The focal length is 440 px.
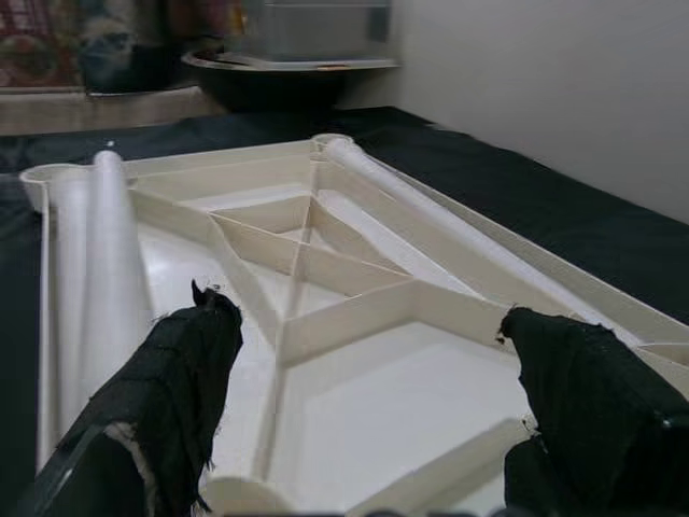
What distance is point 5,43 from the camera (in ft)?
2.821

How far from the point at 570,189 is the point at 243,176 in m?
0.411

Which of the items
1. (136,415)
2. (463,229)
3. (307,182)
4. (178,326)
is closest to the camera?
(136,415)

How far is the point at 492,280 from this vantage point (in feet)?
1.135

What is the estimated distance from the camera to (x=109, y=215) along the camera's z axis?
0.343 metres

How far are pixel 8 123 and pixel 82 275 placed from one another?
2.758 ft

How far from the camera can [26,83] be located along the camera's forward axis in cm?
90.0

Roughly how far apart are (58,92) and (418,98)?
0.756 m

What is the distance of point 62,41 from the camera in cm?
89.3

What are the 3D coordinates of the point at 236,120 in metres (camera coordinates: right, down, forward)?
(-0.205, -0.250, 0.784)

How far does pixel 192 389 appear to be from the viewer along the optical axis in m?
0.077

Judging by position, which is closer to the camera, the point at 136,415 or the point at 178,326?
the point at 136,415

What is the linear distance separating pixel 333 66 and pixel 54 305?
643 millimetres

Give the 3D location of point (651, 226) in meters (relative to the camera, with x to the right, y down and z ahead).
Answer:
(0.332, -0.037, 0.487)

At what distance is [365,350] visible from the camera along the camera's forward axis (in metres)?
0.289

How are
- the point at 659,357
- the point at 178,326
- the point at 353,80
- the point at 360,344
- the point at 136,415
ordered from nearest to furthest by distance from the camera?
the point at 136,415 → the point at 178,326 → the point at 659,357 → the point at 360,344 → the point at 353,80

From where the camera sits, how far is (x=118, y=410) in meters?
0.061

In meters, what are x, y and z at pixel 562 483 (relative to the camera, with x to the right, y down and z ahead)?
(0.038, 0.040, 0.079)

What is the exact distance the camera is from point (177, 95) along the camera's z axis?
1006mm

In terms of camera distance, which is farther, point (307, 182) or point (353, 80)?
point (353, 80)

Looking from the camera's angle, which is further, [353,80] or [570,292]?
[353,80]

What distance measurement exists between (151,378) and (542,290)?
0.296 m
